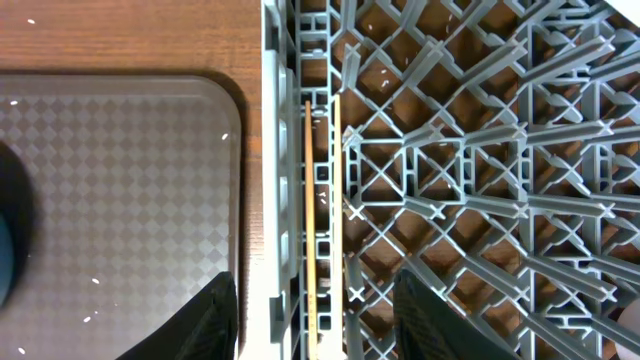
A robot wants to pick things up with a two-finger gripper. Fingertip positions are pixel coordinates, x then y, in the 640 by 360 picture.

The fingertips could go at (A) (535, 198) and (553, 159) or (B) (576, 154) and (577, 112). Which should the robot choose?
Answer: B

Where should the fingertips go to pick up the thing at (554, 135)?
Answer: [[565, 152], [583, 113]]

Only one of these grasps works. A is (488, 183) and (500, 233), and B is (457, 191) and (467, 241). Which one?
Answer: A

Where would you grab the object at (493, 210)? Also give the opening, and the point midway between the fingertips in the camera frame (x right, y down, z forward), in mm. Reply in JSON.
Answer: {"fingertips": [[495, 192], [500, 223]], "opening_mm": 26, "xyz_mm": [149, 24, 264]}

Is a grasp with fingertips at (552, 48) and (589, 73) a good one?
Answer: Yes

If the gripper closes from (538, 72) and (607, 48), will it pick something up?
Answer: Yes

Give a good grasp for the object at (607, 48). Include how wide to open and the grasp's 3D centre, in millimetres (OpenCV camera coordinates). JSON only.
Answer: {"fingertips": [[563, 44], [578, 75]], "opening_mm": 25, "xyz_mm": [182, -85, 230]}

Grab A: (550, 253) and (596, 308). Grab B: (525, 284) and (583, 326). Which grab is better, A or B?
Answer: A

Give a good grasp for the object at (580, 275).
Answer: [[575, 262], [575, 298]]

